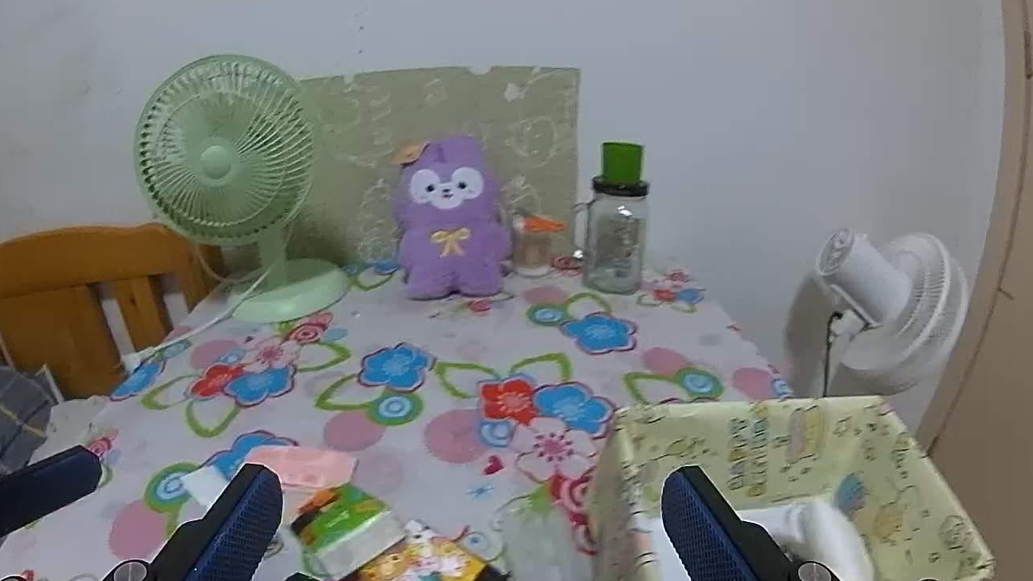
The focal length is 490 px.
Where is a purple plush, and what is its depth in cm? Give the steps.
Pixel: (451, 223)
Endpoints: (399, 221), (501, 214)
Size in the image = sqrt((501 - 399)^2 + (221 - 214)^2) = 102 px
True size: about 13.1 cm
Distance = focal length * true size / size in the image = 490 * 13.1 / 102 = 62.9 cm
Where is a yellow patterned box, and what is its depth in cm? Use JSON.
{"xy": [778, 442], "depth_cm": 25.2}
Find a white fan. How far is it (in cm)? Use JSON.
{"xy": [882, 298], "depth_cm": 56.3}
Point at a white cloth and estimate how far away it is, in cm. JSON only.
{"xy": [826, 530], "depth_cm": 19.1}
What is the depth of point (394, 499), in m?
0.329
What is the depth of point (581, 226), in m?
0.718
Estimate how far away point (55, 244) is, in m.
0.652
